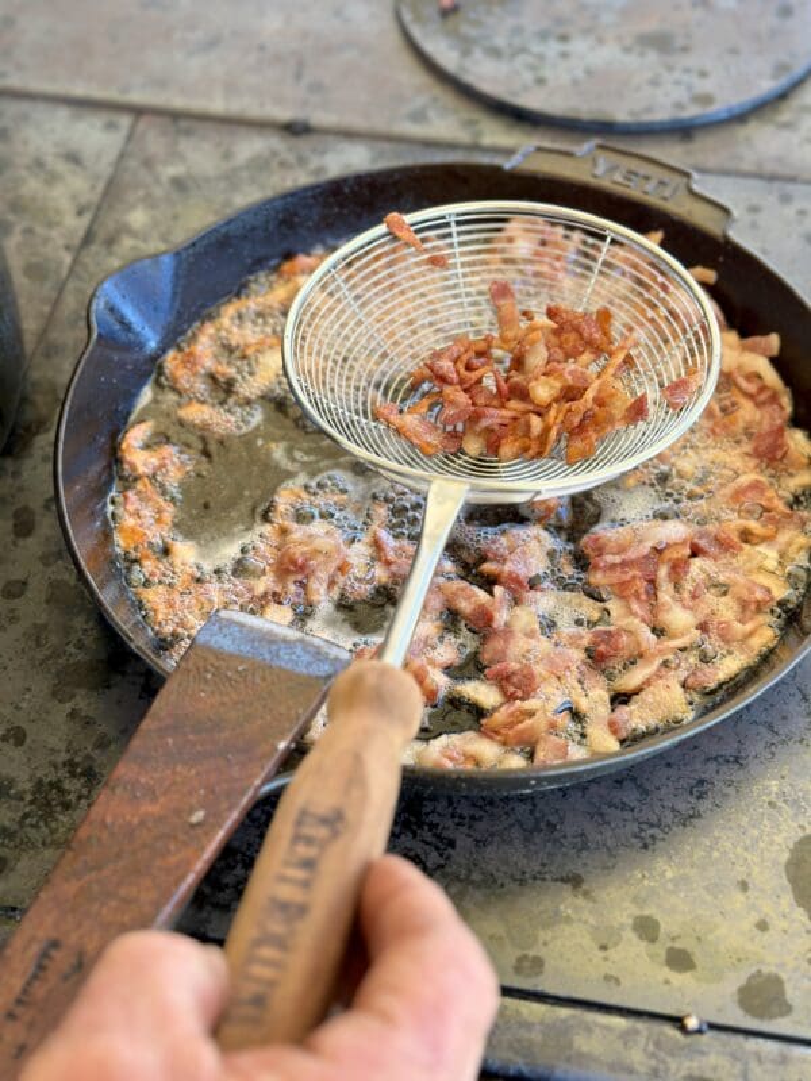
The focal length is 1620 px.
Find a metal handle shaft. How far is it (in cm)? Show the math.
Pixel: (423, 565)
Edge pixels: (389, 664), (452, 481)
Span in pixels = sqrt((452 - 389)^2 + (664 - 481)^2) = 194 px
Physical span: about 5.0 cm
Distance from the camera = focal length * physical span / span in pixels = 1620 * 5.0 / 194 = 41.8 cm
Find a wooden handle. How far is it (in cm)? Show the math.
Pixel: (318, 861)
Edge pixels: (250, 1045), (391, 666)
Span in pixels = sqrt((391 - 250)^2 + (1045 - 666)^2) = 404 px
Physical span: about 8.6 cm
Distance from the camera = focal length * physical span / span in pixels = 1620 * 8.6 / 404 = 34.5 cm
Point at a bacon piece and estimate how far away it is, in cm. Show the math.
Pixel: (465, 753)
Edge pixels: (410, 749), (526, 760)
Span in pixels = sqrt((526 - 410)^2 + (760 - 749)^2) = 117 px
Physical span: about 3.1 cm
Distance from the camera = focal length * physical span / span in pixels = 1620 * 3.1 / 117 = 42.9 cm
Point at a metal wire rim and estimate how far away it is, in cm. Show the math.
Pixel: (437, 307)
Edge pixels: (283, 343), (717, 323)
Span in pixels = sqrt((717 - 283)^2 + (343 - 323)^2) = 434 px
Physical span: about 13.9 cm
Distance from the camera = focal length * physical span / span in pixels = 1620 * 13.9 / 434 = 51.9 cm
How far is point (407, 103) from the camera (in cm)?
63.6
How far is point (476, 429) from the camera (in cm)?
47.2
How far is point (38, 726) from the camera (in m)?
0.455
